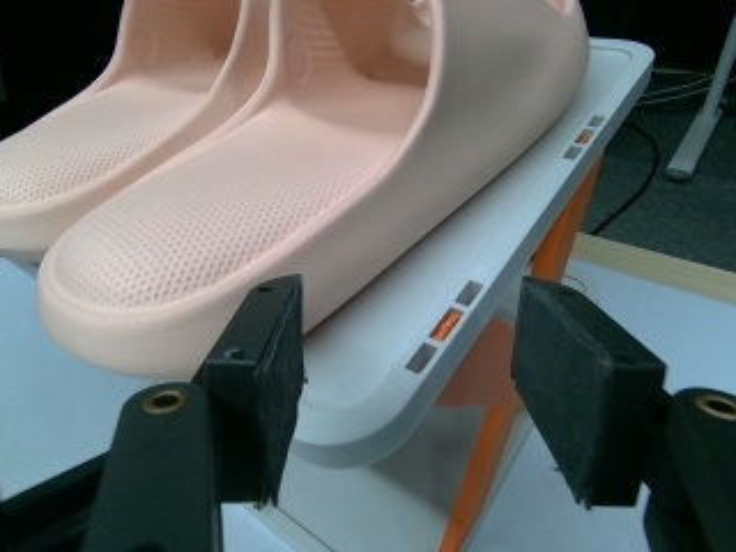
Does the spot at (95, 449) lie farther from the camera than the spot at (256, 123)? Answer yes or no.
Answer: yes
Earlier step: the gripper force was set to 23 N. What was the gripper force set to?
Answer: The gripper force was set to 23 N.
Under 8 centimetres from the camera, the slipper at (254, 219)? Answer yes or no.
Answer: no
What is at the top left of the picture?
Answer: It is a pair of pale pink slippers with textured footbeds.
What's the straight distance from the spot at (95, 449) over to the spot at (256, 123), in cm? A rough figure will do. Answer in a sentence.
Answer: A straight line from the spot at (95, 449) to the spot at (256, 123) would be 27 centimetres long.
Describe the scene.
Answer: A pair of pale pink slippers rests on a light-coloured rack with orange supports. The rack stands on a pale surface, with a dark floor and a cable behind it. Two black gripper jaws reach in from the bottom of the view.
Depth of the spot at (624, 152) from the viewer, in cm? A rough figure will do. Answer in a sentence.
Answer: Relative to the camera, the spot at (624, 152) sits at a depth of 163 centimetres.
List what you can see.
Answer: I can see two pale pink slippers, a white and orange rack, black gripper jaws, a pale surface, a dark cable and part of a grey stand or leg in the background.
